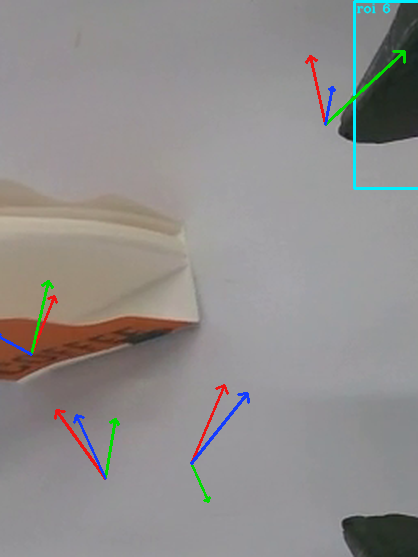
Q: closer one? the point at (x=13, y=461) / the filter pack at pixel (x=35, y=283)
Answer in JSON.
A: {"answer": "filter pack at pixel (x=35, y=283)"}
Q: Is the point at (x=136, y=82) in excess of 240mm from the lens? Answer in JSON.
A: {"answer": true}
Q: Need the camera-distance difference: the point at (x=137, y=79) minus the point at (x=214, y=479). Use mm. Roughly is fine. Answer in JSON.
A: {"answer_mm": 55}
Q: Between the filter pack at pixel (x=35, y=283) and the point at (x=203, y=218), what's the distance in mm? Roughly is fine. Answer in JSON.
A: {"answer_mm": 90}
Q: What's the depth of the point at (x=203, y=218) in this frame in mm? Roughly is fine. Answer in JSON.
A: {"answer_mm": 334}
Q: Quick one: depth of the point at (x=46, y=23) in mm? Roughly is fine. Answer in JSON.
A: {"answer_mm": 405}
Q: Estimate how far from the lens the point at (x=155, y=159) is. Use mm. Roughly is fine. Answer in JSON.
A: {"answer_mm": 353}
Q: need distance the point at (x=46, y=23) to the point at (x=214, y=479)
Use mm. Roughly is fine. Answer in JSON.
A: {"answer_mm": 285}
